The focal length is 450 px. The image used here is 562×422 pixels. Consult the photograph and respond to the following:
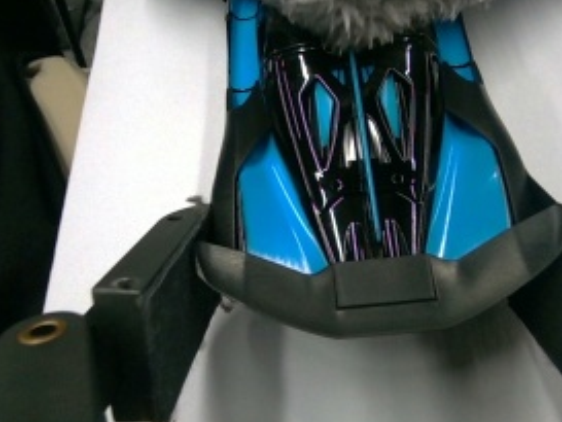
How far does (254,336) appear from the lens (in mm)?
108

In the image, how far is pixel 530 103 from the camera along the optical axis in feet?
0.404

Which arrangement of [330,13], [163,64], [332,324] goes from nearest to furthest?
[332,324] → [330,13] → [163,64]

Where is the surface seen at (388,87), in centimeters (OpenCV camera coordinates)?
(2.2, -2.6, 9.0)

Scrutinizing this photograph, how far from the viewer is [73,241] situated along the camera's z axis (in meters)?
0.128

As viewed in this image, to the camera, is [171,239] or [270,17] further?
[270,17]

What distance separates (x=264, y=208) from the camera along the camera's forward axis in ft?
0.286

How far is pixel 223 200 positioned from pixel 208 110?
0.060 metres

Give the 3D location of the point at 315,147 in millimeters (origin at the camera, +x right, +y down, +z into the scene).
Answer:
(7, -13, 89)

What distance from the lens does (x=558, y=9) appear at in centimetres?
13.7

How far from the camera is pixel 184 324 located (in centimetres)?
8.0

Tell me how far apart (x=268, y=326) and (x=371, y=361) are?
0.026 m

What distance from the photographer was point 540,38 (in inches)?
5.22

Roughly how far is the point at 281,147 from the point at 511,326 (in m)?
0.062

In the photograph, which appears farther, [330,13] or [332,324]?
[330,13]

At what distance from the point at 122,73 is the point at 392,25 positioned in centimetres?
9.8

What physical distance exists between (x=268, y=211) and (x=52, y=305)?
0.059m

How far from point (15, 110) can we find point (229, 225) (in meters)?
0.230

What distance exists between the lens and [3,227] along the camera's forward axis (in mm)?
219

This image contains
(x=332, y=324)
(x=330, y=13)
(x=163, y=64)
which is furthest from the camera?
(x=163, y=64)

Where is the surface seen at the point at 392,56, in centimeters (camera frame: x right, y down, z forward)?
(2.4, -3.3, 9.2)

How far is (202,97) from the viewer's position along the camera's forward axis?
144mm
